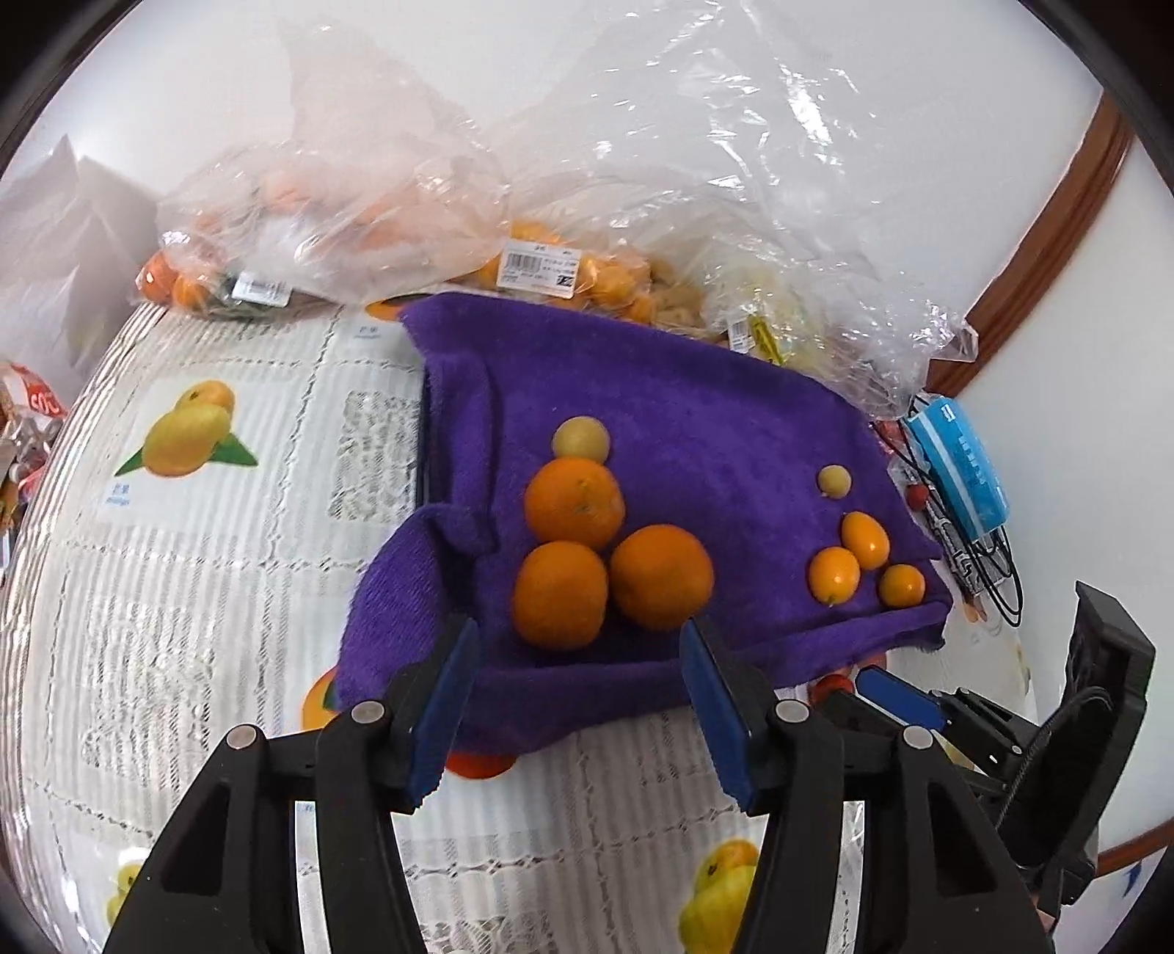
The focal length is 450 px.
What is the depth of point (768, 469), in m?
0.285
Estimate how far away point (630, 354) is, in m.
0.271
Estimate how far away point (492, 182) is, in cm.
16.5
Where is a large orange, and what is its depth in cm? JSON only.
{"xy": [572, 498], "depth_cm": 17.6}
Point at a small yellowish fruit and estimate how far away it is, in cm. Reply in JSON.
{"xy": [580, 435], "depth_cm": 21.0}
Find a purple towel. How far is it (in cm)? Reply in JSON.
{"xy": [723, 442], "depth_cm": 28.2}
